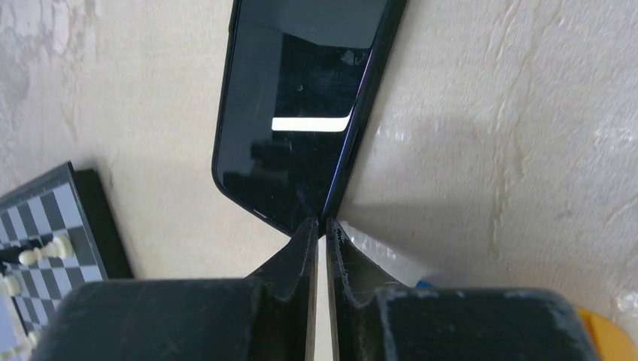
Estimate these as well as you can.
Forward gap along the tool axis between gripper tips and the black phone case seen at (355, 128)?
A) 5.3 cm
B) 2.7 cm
B
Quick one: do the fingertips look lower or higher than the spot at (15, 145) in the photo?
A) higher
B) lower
B
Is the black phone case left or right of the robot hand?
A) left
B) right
B
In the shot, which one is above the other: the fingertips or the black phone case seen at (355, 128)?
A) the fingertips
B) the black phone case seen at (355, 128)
B
